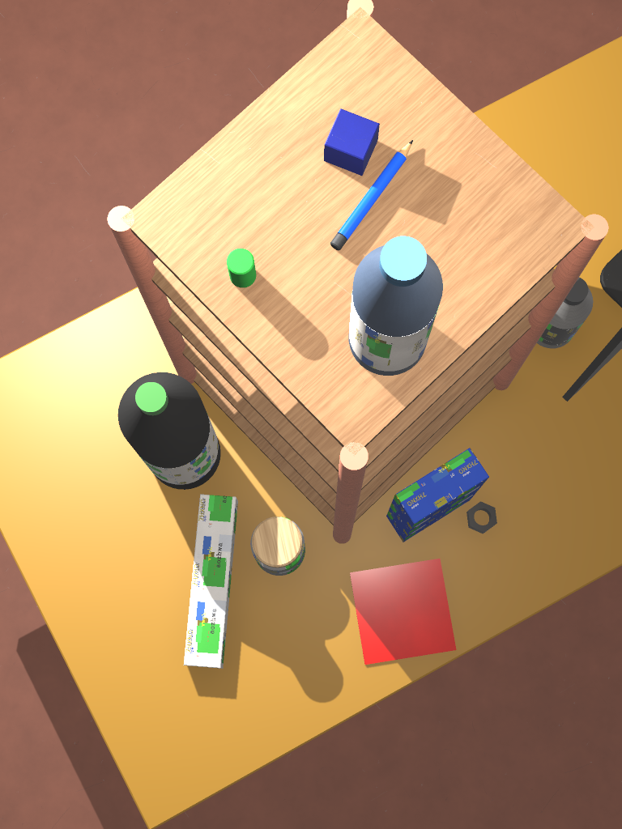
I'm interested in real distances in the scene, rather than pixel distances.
**Question:** What's the as-the-crow-flies distance from pixel (436, 199) to pixel (551, 194)? Round it.
**Answer:** Around 0.1 meters.

**Question:** How far away does the jar at (278, 546) sit from the point where this was shot? Round it.
**Answer:** Maybe 1.4 meters.

**Question:** The nut at (488, 511) is how far from the pen at (370, 197)? Round it.
**Answer:** About 0.6 meters, straight-line.

